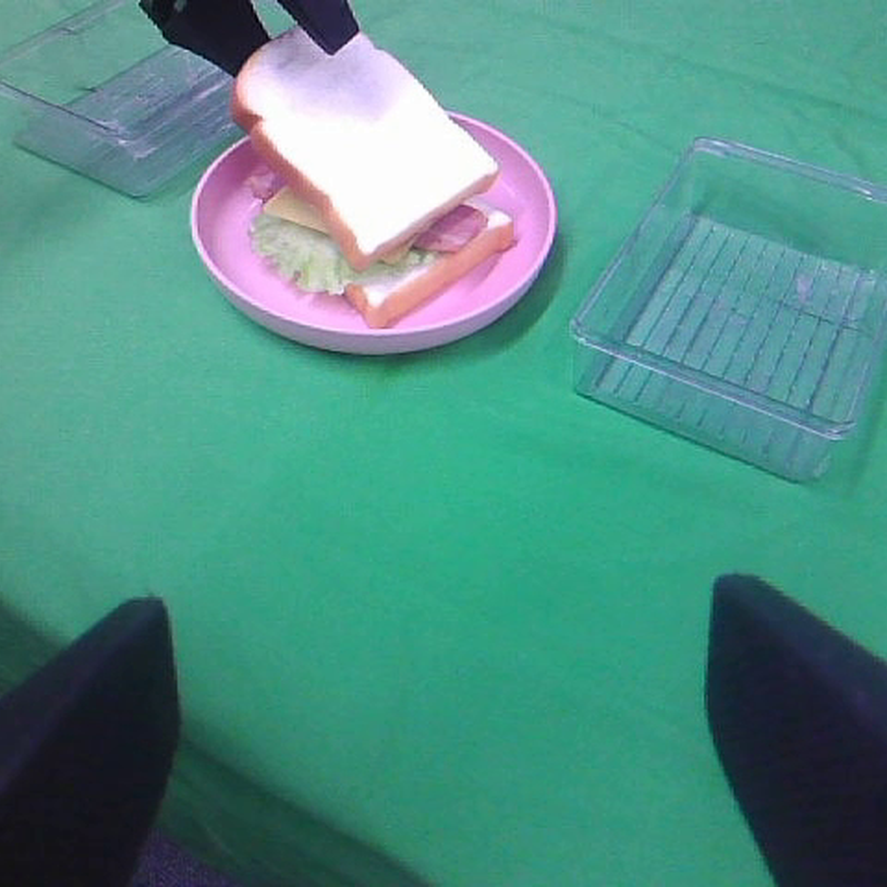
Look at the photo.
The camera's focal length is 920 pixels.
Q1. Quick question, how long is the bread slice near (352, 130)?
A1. 13.1 cm

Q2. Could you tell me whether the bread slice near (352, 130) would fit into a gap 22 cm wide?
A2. yes

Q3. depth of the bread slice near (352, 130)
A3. 50.2 cm

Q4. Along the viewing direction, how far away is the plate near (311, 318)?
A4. 49.3 cm

